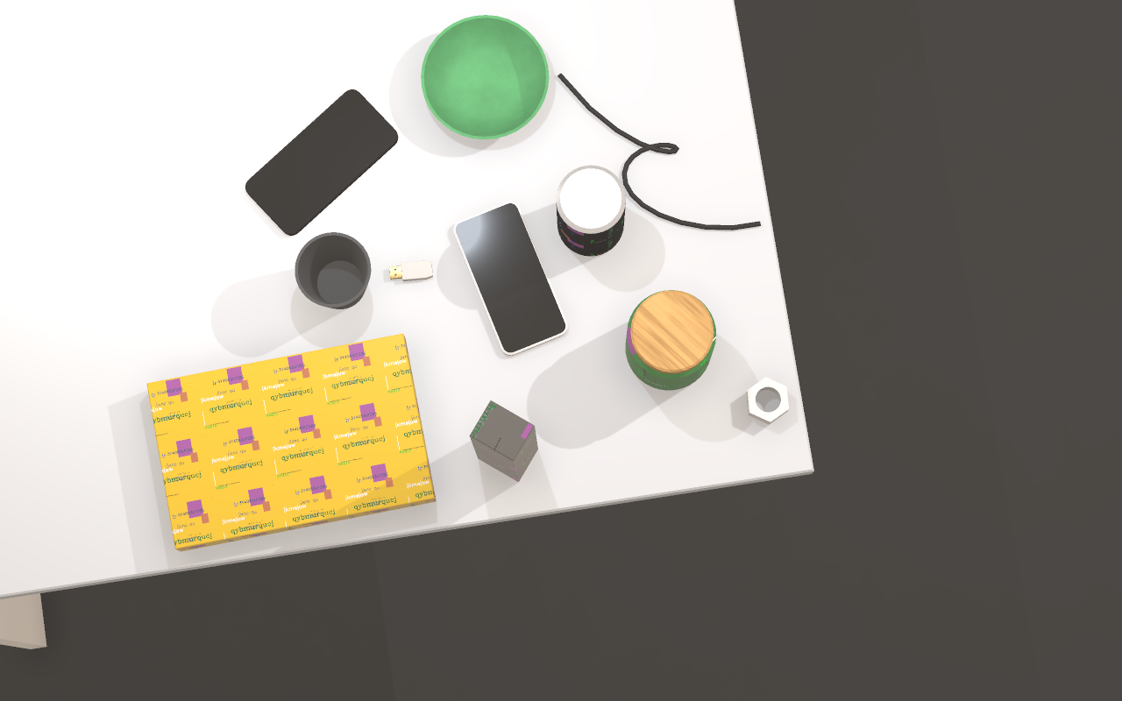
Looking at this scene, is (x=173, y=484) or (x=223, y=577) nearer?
(x=173, y=484)

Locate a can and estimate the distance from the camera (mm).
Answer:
(591, 210), 2379 mm

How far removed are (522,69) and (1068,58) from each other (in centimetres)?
97.1

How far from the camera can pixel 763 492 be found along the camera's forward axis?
3.12 metres

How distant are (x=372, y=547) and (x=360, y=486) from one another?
0.70 m

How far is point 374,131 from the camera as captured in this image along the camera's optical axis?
98.79 inches

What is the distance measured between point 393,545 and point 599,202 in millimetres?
864

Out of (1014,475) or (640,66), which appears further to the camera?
(1014,475)

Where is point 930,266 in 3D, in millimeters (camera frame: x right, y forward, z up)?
(463, 3164, 105)

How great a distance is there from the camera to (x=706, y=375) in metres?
2.48

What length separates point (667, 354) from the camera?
7.778 ft

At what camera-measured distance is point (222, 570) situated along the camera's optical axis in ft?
10.21

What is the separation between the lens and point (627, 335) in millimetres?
2394

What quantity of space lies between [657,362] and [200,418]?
44.9 centimetres

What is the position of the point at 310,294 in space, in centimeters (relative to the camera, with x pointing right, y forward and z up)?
(-24.1, 243.1, 5.4)

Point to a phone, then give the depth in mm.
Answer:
(510, 279), 2486 mm

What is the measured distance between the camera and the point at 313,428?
7.999 ft

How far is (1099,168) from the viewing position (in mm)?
3181

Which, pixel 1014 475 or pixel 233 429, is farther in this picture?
pixel 1014 475
